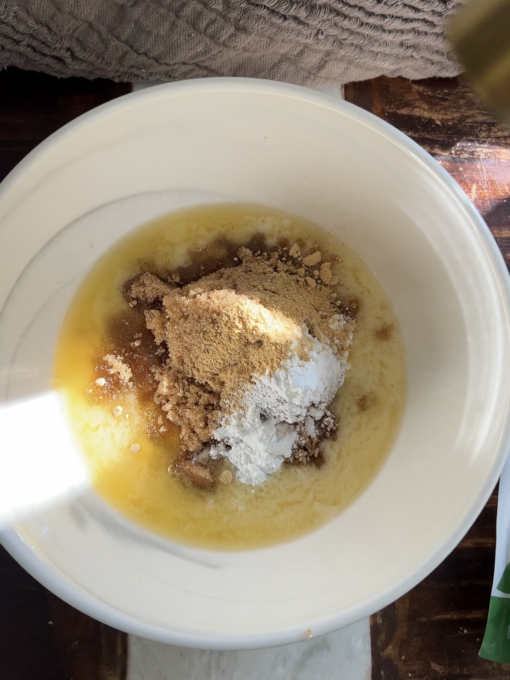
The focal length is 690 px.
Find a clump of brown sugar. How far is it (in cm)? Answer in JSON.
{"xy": [234, 335], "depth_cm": 29.5}
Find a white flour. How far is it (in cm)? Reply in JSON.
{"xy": [279, 413], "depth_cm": 30.2}
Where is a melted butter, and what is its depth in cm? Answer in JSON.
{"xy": [151, 463], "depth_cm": 31.8}
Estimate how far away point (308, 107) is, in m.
0.271
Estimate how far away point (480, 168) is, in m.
0.318
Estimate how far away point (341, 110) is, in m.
0.267
